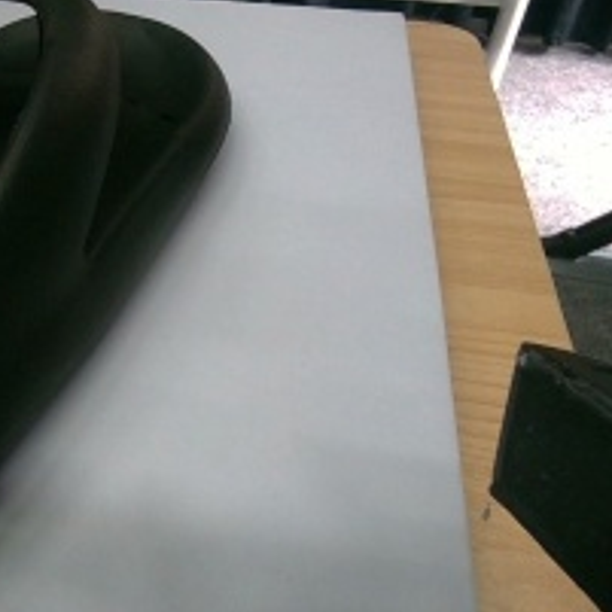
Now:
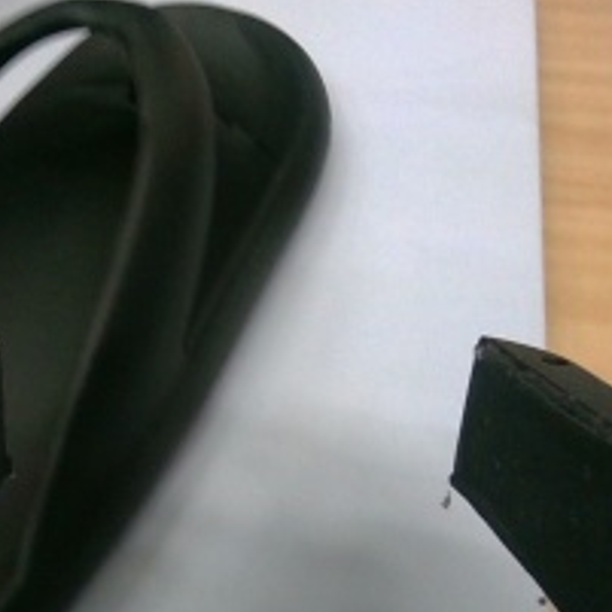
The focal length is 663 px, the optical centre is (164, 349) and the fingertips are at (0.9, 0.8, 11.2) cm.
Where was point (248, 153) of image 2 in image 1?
[148, 122]
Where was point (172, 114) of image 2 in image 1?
[78, 50]
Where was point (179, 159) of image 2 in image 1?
[85, 91]
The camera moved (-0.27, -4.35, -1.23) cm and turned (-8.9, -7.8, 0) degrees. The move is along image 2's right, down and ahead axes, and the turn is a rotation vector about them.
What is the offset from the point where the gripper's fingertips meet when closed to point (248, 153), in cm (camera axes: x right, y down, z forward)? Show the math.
Same point in image 1: (148, 122)
Lens distortion: small
Without the rotation = (148, 122) rotated by (8.9, 7.8, 0) degrees = (241, -3)
Disparity in y = -3 - 153 = -156 px
Pixels from centre = -3 - 349 = -352 px
Depth = (focal length × move down - pixels from centre × move ahead) / disparity = (663 × (-4.35) - (-352) × (-1.23)) / (-156) = (-2884.05 - 432.96) / (-156) = -3317.01 / (-156) = 21.3 cm
Right of the camera = (x - centre x) × depth / focal length = (248 - 164) × 21.3 / 663 = 2.7 cm
Down from the camera = (y - centre y) × depth / focal length = (153 - 349) × 21.3 / 663 = -6.3 cm
Offset = (right, down, depth) - fingertips = (2.7, -6.3, 21.3) - (0.9, 0.8, 11.2) = (1.8, -7.1, 10.1) cm
Between the fingers? no
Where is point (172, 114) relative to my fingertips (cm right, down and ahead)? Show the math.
Same point in image 1: (78, 50)
Lens distortion: small
Without the rotation = (78, 50) rotated by (8.9, 7.8, 0) degrees = (165, -81)
Disparity in y = -81 - 114 = -195 px
Pixels from centre = -81 - 349 = -430 px
Depth = (focal length × move down - pixels from centre × move ahead) / disparity = (663 × (-4.35) - (-430) × (-1.23)) / (-195) = (-2884.05 - 528.9) / (-195) = -3412.95 / (-195) = 17.5 cm
Right of the camera = (x - centre x) × depth / focal length = (172 - 164) × 17.5 / 663 = 0.2 cm
Down from the camera = (y - centre y) × depth / focal length = (114 - 349) × 17.5 / 663 = -6.2 cm
Offset = (right, down, depth) - fingertips = (0.2, -6.2, 17.5) - (0.9, 0.8, 11.2) = (-0.7, -7.0, 6.3) cm
Between the fingers? no
